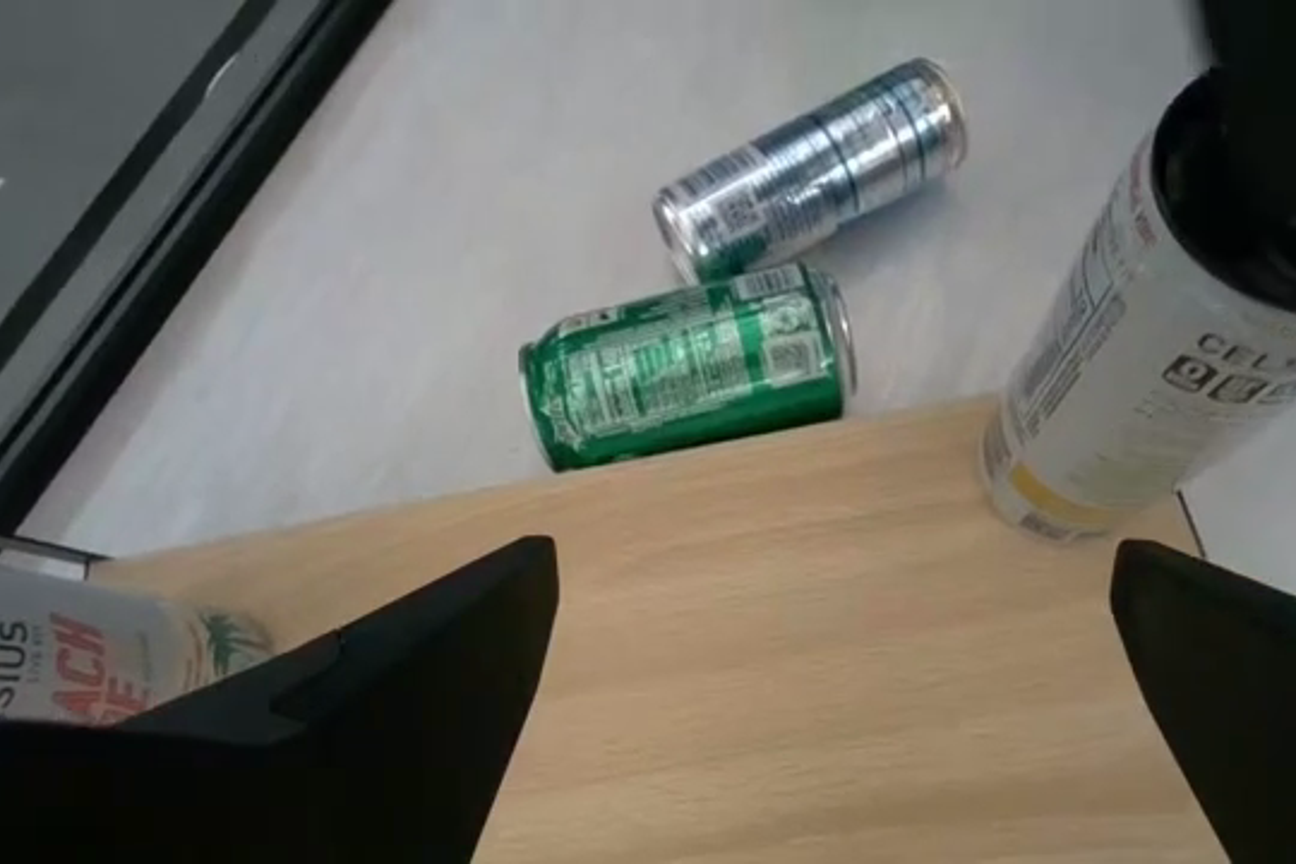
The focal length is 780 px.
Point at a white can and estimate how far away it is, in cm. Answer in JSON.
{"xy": [82, 651], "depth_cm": 20.3}
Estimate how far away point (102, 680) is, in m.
0.206
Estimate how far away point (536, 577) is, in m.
0.100
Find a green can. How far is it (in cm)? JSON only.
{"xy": [690, 368], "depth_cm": 28.5}
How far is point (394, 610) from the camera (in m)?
0.081
